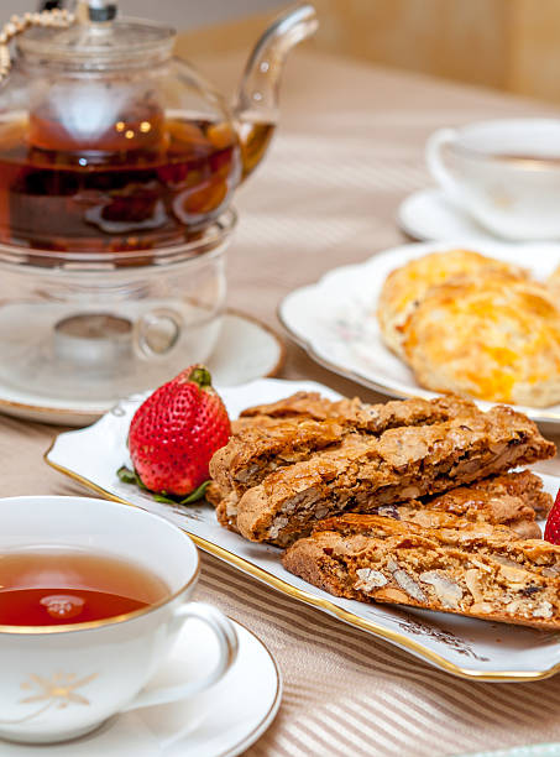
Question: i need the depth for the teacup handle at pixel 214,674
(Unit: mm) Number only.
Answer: 558

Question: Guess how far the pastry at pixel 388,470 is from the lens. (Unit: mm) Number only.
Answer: 650

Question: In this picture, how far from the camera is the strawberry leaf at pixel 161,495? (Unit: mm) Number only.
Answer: 696

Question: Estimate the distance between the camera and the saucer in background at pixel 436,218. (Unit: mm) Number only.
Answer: 1089

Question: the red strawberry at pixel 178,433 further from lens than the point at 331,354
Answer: No.

